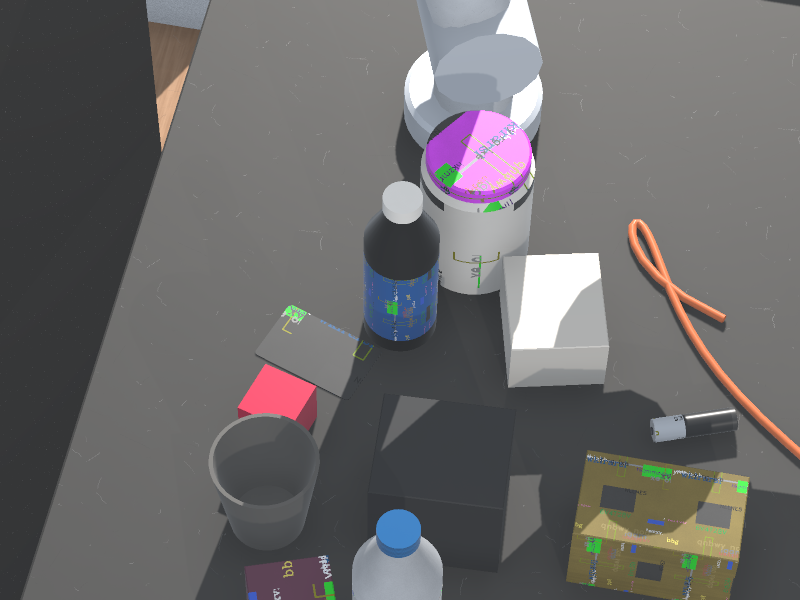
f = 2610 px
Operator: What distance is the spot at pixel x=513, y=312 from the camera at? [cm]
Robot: 200 centimetres
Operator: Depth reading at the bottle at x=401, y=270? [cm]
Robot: 195 centimetres
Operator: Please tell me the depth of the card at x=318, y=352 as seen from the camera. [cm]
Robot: 204 centimetres
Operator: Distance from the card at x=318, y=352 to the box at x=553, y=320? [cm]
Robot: 19 centimetres
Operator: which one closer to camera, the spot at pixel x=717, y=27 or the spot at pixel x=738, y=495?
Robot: the spot at pixel x=738, y=495
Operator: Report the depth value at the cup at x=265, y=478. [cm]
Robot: 197 centimetres
